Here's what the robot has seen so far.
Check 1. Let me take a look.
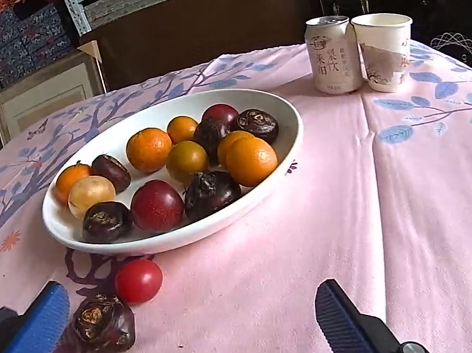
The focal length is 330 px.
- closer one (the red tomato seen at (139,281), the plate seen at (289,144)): The red tomato.
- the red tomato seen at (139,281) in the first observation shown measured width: 3.3 centimetres.
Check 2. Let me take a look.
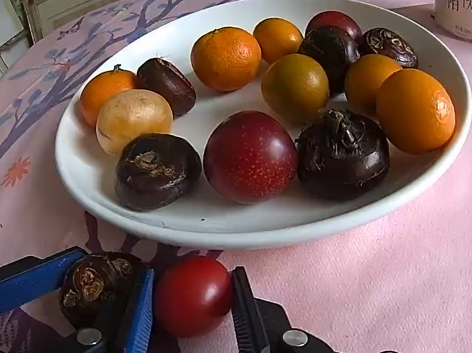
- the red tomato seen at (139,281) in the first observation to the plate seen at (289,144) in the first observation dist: 15.4 centimetres.
